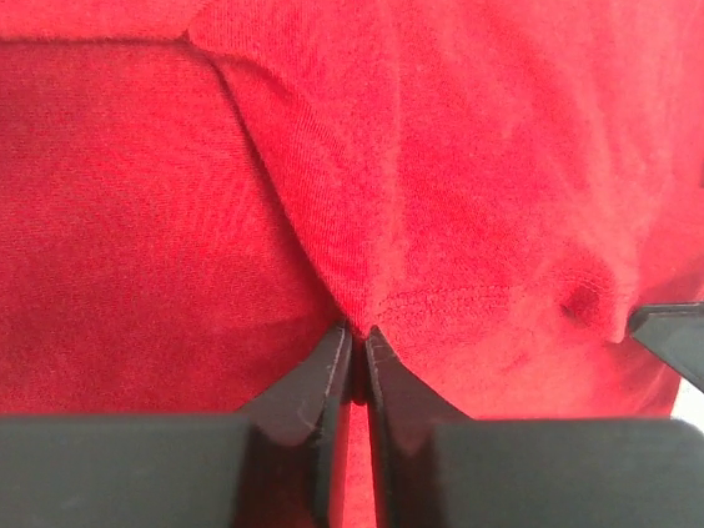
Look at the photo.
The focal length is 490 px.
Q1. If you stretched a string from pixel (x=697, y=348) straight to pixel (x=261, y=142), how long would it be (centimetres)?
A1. 18.9 cm.

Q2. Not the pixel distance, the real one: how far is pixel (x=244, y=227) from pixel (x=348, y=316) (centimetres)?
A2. 3.8 cm.

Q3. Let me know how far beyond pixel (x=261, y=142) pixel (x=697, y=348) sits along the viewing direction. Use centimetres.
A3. 7.1 cm.

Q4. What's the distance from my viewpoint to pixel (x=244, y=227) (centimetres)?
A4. 12.8 cm.

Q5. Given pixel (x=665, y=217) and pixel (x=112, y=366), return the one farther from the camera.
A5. Pixel (x=665, y=217).

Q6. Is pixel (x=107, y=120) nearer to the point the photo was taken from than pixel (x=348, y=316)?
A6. Yes.

